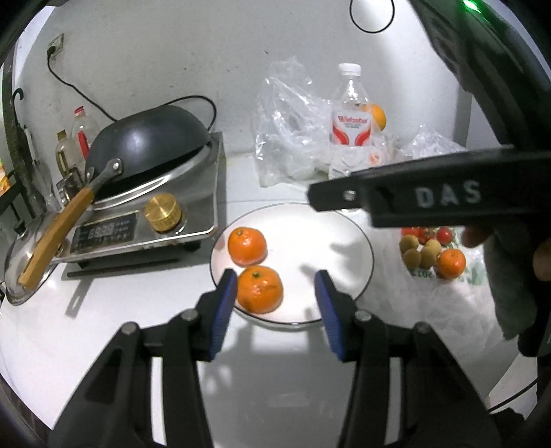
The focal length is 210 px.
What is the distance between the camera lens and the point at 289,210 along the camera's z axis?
287 mm

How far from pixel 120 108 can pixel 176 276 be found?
56.1cm

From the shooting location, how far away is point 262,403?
0.400 ft

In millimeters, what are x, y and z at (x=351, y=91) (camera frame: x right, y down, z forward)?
(104, -176, 229)

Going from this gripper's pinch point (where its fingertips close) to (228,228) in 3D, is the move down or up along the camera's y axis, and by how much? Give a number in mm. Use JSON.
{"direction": "up", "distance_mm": 27}

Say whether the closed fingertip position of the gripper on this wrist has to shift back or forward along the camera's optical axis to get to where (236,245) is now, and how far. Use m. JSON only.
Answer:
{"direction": "forward", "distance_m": 0.090}

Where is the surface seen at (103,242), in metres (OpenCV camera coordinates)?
(-0.210, 0.025, 0.196)

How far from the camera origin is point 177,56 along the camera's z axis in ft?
1.295

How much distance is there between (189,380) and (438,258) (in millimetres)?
273

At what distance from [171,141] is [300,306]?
0.323 meters

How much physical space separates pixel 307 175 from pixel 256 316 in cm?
31.2

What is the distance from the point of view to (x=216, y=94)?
0.488 metres

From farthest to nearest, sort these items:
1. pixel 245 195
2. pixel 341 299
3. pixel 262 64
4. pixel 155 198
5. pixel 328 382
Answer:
pixel 262 64, pixel 245 195, pixel 155 198, pixel 328 382, pixel 341 299

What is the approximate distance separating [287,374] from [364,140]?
28.7cm

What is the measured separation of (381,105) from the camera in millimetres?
555

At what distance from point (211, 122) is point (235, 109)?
0.248ft

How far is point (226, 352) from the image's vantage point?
0.161 metres

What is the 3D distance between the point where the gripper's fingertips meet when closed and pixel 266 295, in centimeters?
4.8

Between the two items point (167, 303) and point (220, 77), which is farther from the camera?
point (220, 77)

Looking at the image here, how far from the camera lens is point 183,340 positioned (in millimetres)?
61

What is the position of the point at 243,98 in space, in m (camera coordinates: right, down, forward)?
(-0.082, -0.342, 0.507)

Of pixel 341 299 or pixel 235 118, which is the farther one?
pixel 235 118

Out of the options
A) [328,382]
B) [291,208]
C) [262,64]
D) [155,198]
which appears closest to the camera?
[328,382]

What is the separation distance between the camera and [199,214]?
220 millimetres

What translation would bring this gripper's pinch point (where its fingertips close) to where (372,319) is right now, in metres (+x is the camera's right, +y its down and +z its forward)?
(0.039, 0.004, -0.060)

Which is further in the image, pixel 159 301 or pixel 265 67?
pixel 265 67

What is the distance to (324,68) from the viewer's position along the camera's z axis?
1.564 ft
